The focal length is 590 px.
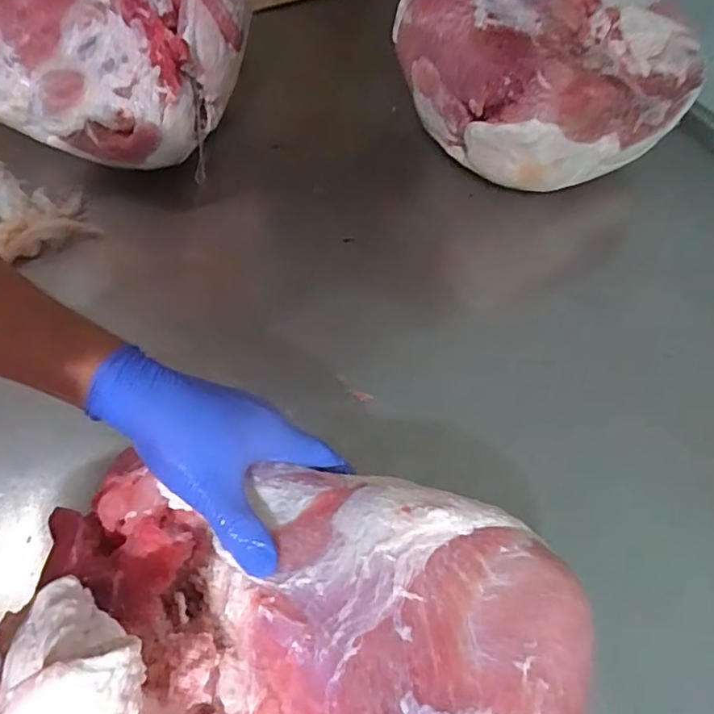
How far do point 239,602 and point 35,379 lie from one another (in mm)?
180

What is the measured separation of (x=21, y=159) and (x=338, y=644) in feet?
2.756

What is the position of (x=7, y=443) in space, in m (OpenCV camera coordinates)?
(-0.348, 0.087, 0.579)

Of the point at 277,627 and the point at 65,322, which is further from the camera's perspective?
the point at 65,322

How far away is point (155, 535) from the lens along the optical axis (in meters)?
0.332

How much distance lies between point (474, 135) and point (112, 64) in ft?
1.386

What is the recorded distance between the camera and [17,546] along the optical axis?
0.526 metres

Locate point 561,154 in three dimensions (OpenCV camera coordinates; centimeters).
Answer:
(23.2, -22.8, 68.3)

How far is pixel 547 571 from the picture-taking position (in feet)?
1.110

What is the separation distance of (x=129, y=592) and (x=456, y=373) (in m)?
0.763

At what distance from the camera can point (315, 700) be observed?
290mm

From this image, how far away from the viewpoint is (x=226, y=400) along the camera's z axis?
1.212 ft

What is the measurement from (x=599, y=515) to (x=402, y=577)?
0.844m

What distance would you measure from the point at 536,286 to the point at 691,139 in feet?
0.876

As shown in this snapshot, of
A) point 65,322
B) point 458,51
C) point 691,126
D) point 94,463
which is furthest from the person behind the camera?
point 691,126

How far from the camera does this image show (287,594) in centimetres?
32.0

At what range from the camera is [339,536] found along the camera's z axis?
13.54 inches

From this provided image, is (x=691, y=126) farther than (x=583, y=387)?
No

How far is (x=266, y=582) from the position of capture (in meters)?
0.324

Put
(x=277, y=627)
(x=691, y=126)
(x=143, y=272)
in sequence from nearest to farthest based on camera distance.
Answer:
(x=277, y=627) → (x=691, y=126) → (x=143, y=272)

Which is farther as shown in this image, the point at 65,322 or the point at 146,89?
the point at 146,89

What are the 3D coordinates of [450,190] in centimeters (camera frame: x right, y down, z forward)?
(13.1, -23.0, 83.4)

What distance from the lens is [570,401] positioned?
0.999m
